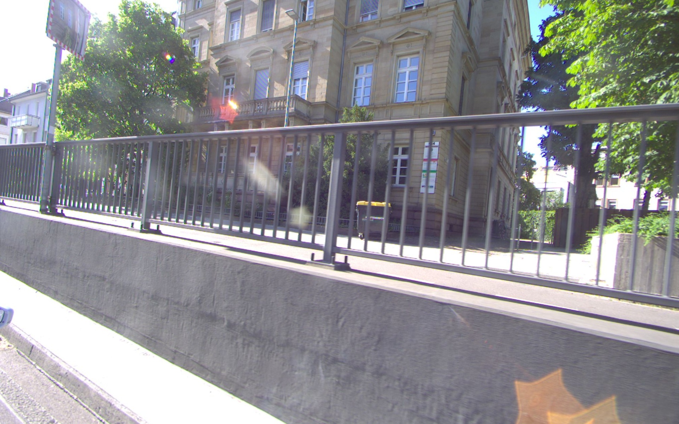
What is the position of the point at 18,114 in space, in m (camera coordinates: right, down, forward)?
(-40.63, -12.98, 44.04)

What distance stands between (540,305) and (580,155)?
3851 millimetres

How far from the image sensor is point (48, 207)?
16.3ft

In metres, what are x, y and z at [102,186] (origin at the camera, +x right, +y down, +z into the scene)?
(-2.84, -0.41, 4.16)

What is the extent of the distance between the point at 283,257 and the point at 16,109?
57101mm

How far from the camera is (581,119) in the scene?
5.84 ft

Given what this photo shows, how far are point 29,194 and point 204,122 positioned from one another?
54.1ft

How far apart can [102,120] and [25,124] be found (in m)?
30.4

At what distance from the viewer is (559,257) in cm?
1112

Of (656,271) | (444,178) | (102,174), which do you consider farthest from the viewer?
(444,178)

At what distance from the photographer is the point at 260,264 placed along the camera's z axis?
628cm

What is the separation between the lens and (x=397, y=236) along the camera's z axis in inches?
551

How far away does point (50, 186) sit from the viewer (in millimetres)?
4949

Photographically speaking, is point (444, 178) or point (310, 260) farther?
point (444, 178)

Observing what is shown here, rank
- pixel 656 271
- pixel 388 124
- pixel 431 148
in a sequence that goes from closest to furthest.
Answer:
pixel 431 148
pixel 388 124
pixel 656 271

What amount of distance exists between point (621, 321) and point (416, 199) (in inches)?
479

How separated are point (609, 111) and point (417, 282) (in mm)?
4264

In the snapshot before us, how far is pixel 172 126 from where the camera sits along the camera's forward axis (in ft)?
66.4

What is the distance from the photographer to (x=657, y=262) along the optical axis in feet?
18.9

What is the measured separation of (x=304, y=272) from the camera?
575cm

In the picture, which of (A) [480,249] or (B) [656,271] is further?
(A) [480,249]

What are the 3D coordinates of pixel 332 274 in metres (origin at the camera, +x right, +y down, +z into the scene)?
(-0.15, 0.85, 5.86)

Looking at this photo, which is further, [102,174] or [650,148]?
[102,174]
